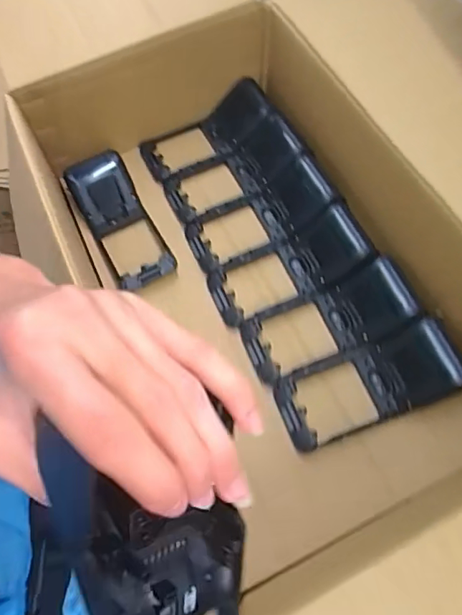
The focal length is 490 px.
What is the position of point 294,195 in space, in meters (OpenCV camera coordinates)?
(0.075, -0.134, 0.583)

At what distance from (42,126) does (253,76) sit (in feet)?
0.887

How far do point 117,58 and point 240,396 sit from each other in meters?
0.451

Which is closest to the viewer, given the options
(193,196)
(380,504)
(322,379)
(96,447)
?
(96,447)

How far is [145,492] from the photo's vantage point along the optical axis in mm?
168

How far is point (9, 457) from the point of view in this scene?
0.651 ft

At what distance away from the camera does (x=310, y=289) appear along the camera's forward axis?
1.843 ft

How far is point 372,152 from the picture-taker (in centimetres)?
50.0

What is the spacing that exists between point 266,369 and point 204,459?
336 millimetres

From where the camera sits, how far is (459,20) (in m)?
0.469

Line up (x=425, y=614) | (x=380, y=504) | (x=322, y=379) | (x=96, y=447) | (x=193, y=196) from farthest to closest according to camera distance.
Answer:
(x=193, y=196) > (x=322, y=379) > (x=380, y=504) > (x=425, y=614) > (x=96, y=447)

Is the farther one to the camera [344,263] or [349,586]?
[344,263]

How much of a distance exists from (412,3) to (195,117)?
280 millimetres

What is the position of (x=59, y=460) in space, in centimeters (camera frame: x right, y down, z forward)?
(-6.8, 6.0, 19.8)

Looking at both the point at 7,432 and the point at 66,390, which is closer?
the point at 66,390

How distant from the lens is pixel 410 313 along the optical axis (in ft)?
1.666

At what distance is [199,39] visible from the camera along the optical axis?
0.536 m

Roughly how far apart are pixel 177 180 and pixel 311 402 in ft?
1.037

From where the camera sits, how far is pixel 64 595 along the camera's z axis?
14.10 inches

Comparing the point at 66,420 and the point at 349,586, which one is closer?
the point at 66,420

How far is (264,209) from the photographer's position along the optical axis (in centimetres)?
60.2

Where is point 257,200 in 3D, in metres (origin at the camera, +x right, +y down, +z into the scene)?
(0.032, -0.135, 0.608)

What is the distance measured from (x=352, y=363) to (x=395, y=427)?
72 millimetres
